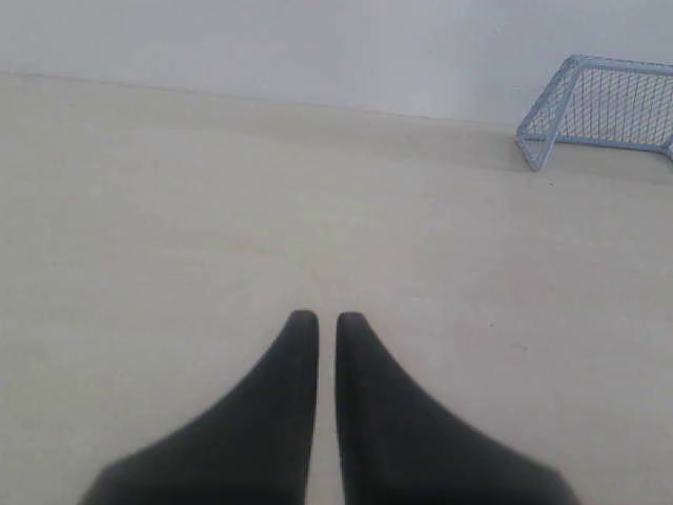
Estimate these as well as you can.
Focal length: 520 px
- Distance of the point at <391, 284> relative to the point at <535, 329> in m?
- approximately 0.107m
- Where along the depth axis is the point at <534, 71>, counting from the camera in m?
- approximately 0.638m
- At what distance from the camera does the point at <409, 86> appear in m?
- approximately 0.660m
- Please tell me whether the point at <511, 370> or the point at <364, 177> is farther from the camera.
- the point at <364, 177>
